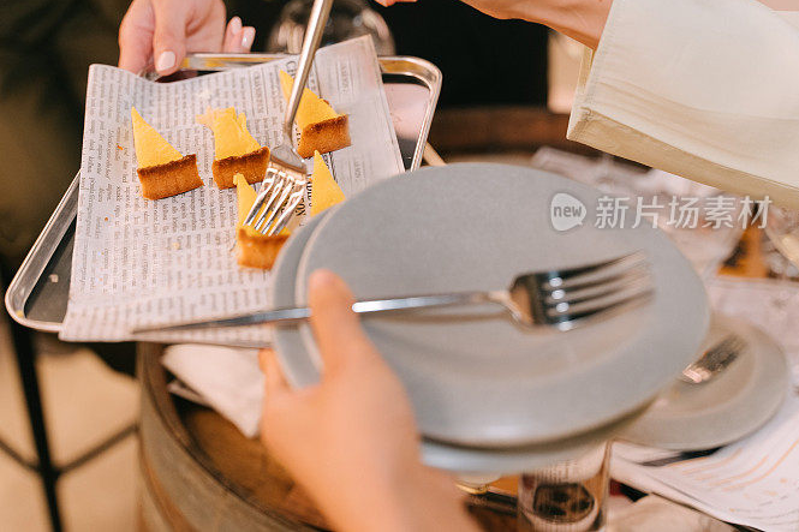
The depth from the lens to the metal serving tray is 606 millimeters.
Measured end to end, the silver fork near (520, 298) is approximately 207 millimeters.
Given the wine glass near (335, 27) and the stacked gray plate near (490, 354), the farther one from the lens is the wine glass.
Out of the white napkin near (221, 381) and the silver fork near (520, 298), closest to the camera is the silver fork.
